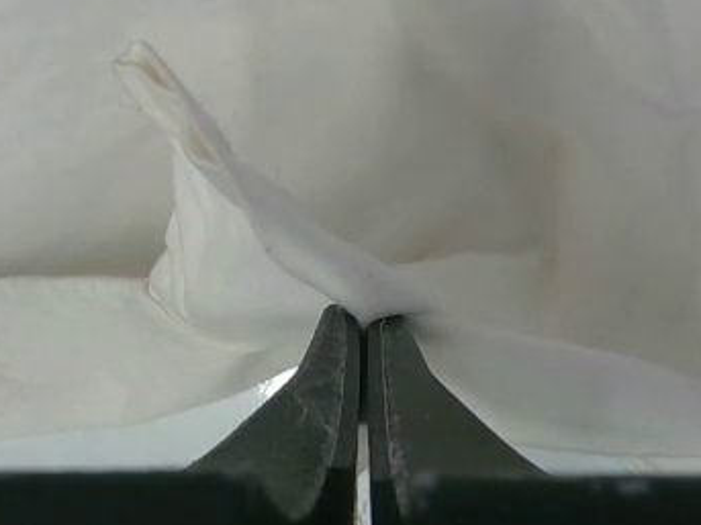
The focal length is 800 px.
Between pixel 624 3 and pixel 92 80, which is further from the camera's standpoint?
pixel 92 80

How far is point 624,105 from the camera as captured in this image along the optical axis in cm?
30.5

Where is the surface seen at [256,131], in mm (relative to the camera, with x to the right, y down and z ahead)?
(-40, -57, 345)

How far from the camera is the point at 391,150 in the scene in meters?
0.331

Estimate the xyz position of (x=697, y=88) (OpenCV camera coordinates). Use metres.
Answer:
(0.133, -0.066, 0.297)

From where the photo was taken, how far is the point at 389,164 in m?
0.332

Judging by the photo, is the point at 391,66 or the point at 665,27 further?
the point at 391,66

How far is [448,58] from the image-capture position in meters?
0.321

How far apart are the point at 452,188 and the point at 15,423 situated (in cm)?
24.0

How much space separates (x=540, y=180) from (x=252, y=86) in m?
0.129

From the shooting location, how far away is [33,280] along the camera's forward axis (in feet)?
1.253

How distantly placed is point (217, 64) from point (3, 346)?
0.566 feet

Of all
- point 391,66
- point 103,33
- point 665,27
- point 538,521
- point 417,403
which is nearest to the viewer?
point 538,521

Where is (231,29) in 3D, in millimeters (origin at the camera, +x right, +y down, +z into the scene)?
(-51, -101, 343)

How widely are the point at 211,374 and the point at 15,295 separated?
10.6 centimetres

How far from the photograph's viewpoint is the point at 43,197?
1.232 feet

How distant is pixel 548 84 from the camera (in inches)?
12.27

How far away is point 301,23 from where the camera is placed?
33.5cm

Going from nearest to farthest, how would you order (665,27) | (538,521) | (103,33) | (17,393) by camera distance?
(538,521)
(665,27)
(103,33)
(17,393)

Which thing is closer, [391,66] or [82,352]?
[391,66]

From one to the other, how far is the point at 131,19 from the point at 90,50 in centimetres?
2.4

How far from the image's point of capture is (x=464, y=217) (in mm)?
327

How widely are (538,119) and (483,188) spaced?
0.035 m
